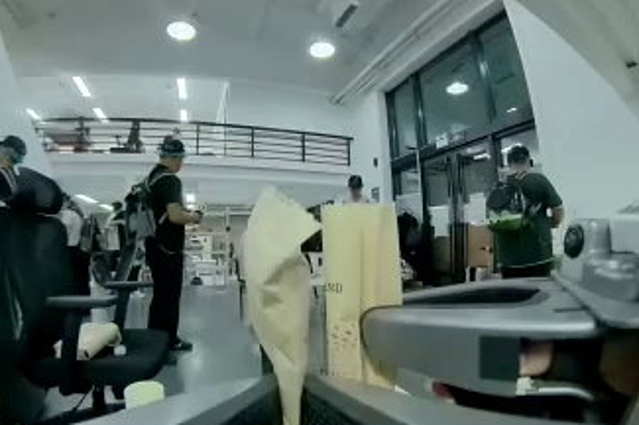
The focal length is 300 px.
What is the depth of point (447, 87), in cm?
487.8
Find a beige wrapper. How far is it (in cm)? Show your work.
Location: (360, 235)
Opposite edges: (326, 297), (399, 294)
Size in pixels = √((399 - 326)² + (297 - 294)²) = 73 px
Physical size ≈ 3.9 cm
Depth = focal length × physical size / size in pixels = 300 × 3.9 / 73 = 16.0 cm
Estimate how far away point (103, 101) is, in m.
5.979
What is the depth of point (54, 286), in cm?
108.6
